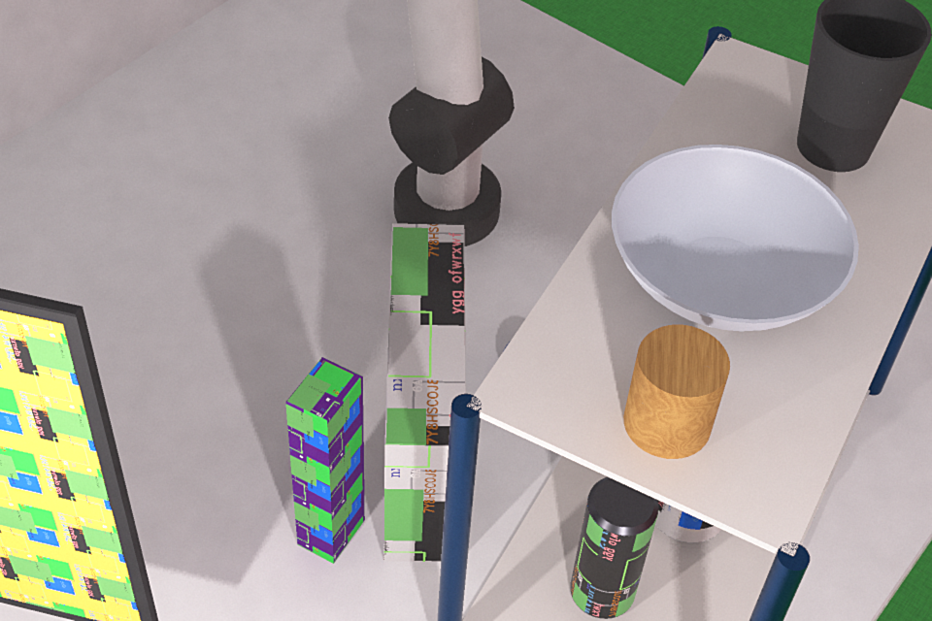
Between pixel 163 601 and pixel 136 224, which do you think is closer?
pixel 163 601

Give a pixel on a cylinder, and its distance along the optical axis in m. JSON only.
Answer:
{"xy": [676, 391], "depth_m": 0.811}

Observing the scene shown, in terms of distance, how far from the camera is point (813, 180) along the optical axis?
0.95 m

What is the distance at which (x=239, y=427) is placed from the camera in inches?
49.09

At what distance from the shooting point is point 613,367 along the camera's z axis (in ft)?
2.95

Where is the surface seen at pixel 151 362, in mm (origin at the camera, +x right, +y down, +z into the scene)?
(-286, 47, 1289)

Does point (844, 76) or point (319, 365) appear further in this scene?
point (319, 365)

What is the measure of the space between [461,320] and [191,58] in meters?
0.61

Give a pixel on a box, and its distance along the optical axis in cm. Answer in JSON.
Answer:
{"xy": [327, 458], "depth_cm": 104.8}

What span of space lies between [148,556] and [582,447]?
46.2 cm

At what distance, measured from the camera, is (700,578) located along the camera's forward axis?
45.80 inches

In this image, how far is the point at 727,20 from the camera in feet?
9.69

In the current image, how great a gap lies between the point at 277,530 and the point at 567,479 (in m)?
0.25

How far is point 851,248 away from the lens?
916 mm

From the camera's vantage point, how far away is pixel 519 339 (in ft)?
2.99

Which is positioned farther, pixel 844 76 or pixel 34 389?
pixel 844 76

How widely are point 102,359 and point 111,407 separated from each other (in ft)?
0.18

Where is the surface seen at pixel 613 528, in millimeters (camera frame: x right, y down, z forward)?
(107, 159, 1036)

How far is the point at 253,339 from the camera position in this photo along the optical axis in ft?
4.31
